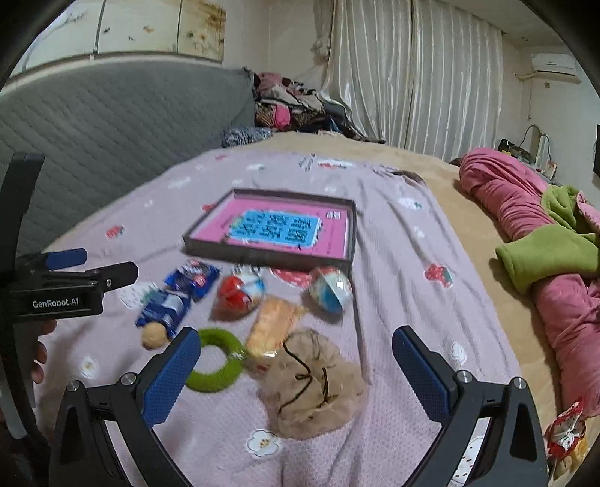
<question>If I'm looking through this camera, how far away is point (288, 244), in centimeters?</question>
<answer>41.9 cm</answer>
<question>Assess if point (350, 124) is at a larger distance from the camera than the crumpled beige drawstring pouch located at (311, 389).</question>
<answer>yes</answer>
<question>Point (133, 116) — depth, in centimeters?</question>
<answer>59.6 cm</answer>
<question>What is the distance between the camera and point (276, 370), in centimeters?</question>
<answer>18.3 cm</answer>
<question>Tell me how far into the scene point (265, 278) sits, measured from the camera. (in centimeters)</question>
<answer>35.2 cm</answer>
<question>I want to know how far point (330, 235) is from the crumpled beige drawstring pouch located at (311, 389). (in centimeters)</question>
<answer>32.7 cm</answer>
